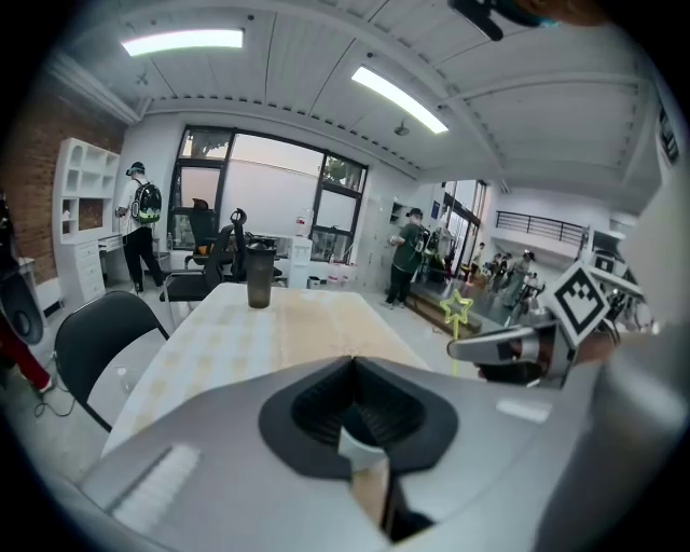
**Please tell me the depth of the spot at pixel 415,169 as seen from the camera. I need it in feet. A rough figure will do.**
10 feet

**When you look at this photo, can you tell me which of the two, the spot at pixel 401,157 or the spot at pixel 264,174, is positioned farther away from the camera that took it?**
The spot at pixel 401,157

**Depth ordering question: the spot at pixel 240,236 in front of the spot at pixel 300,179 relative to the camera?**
Yes

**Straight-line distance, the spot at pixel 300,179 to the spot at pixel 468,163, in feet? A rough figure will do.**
10 feet

